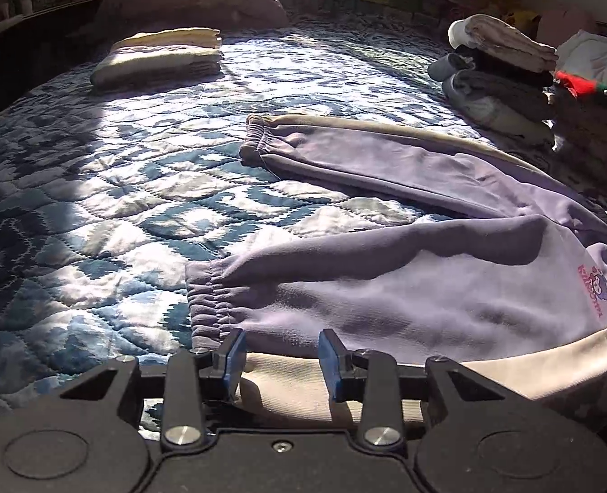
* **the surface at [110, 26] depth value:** 0.873 meters
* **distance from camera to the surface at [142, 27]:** 0.914 meters
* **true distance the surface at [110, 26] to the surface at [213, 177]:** 1.110 meters
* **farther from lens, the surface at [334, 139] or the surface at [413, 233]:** the surface at [334, 139]
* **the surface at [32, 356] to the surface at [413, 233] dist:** 0.285 meters
